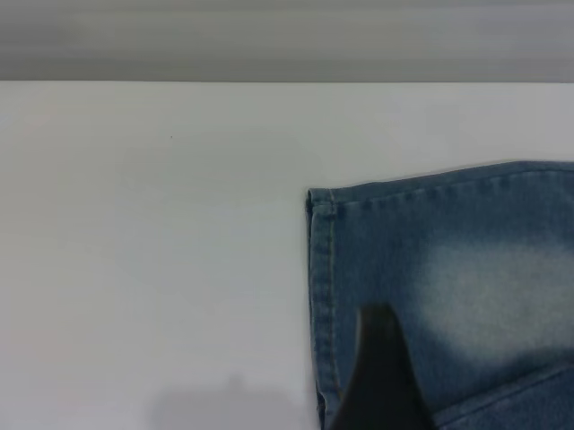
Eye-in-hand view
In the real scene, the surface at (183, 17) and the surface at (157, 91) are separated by 6.9 centimetres, point to point.
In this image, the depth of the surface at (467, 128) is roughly 50.8 centimetres.
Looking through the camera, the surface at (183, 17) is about 48.8 centimetres away.
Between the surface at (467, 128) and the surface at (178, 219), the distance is 27.4 centimetres.
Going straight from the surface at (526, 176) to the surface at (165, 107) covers 32.1 centimetres.
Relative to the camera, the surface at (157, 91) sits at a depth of 49.1 centimetres.
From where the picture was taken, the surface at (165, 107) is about 48.5 centimetres away.
